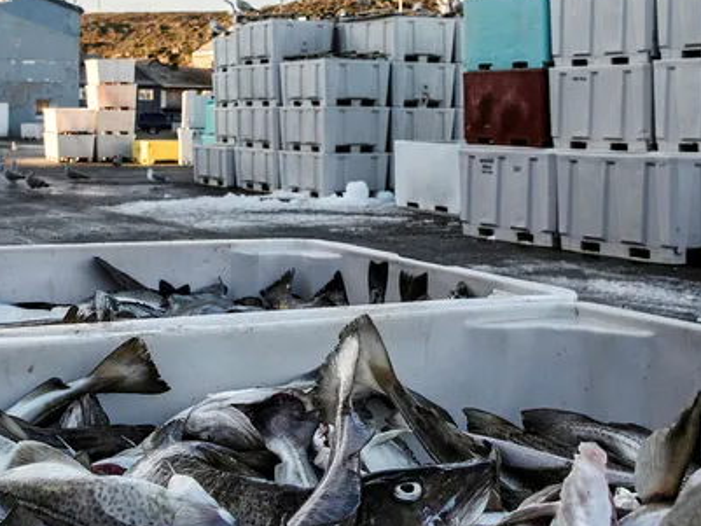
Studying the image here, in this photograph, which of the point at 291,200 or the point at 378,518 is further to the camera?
the point at 291,200

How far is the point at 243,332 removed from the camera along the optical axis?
390cm

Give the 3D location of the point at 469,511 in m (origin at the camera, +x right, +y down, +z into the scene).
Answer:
(0.26, 0.54, 2.68)

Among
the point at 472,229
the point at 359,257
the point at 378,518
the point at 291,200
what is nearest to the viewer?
the point at 378,518

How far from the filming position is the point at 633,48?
14155mm

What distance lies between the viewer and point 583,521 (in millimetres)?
2034

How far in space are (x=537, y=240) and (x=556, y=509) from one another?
13.0 m

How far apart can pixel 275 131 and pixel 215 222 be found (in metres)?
5.24

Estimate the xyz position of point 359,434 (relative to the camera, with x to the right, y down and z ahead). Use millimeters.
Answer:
(20, 414, 2989)

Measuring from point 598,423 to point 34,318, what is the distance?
97.0 inches

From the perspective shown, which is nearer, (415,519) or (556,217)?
(415,519)

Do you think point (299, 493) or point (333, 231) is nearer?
point (299, 493)

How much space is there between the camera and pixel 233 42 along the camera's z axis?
949 inches

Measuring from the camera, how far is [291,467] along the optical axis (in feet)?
10.3

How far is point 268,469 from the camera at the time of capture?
323cm

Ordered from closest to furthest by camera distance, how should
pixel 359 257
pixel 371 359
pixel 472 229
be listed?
pixel 371 359 → pixel 359 257 → pixel 472 229

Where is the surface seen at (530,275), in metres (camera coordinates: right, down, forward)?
(1.76, 0.12, 12.26)

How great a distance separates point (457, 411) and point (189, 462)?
4.62ft

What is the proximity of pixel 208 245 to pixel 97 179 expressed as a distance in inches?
903

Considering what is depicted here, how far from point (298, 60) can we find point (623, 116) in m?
9.04

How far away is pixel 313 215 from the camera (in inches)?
742

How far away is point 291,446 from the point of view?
3.30m

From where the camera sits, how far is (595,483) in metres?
2.08
